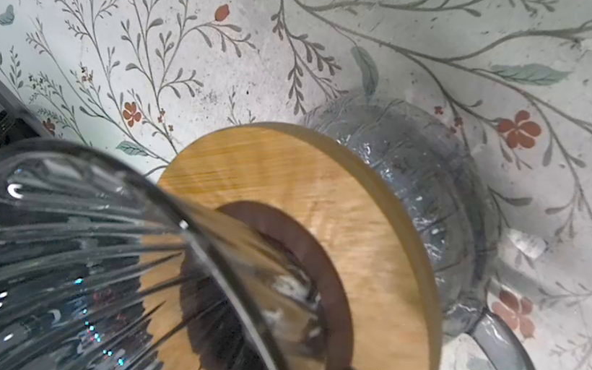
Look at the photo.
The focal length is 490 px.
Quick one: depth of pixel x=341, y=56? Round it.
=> 23 cm
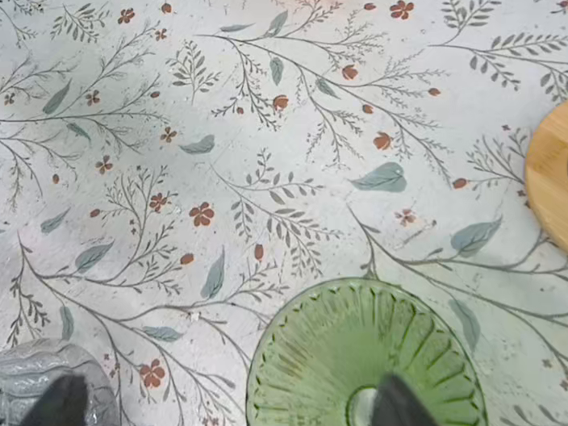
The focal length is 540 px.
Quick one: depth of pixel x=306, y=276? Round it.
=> 35 cm
